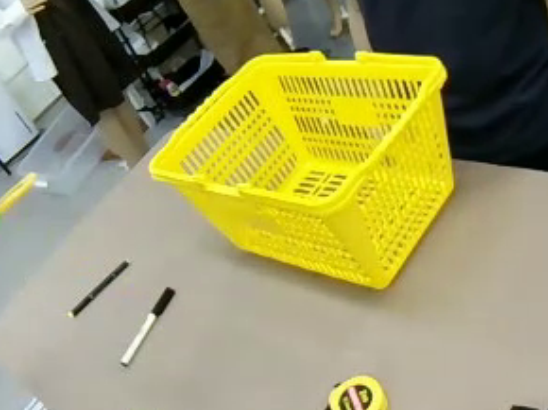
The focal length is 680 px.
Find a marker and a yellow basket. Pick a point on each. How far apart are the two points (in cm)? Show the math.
Marker: at (167, 295), depth ≈ 98.3 cm
Yellow basket: at (314, 159), depth ≈ 106.2 cm
Difference in the image plane ≈ 29.7 cm
Depth difference = 106.2 − 98.3 = 7.9 cm
Total distance = √(difference in the image plane² + depth difference²) = √(29.7² + 7.9²) = 30.7 cm
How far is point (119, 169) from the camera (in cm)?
329.7
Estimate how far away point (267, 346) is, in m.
0.842
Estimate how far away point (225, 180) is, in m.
0.970
